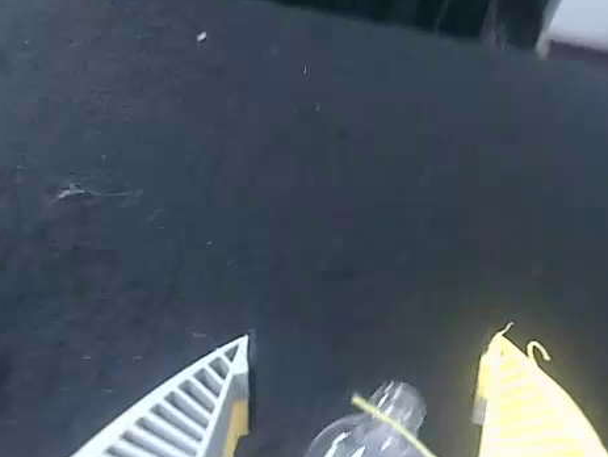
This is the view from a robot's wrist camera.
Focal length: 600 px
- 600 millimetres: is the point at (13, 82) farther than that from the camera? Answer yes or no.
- No
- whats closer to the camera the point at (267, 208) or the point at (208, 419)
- The point at (208, 419)
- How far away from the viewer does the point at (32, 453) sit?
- 216 millimetres
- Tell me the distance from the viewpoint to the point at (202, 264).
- 266 millimetres
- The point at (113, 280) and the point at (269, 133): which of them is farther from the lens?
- The point at (269, 133)
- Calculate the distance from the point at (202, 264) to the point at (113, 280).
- 39 millimetres
